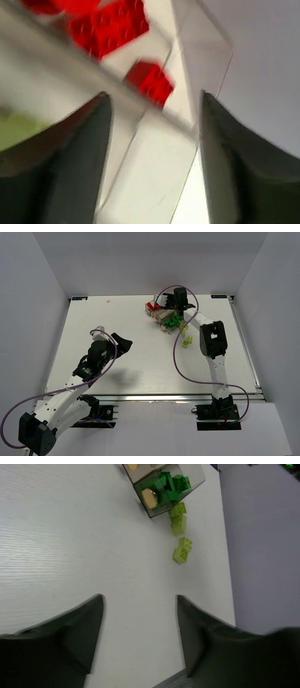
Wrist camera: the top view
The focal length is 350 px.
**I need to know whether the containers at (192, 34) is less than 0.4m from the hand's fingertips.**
yes

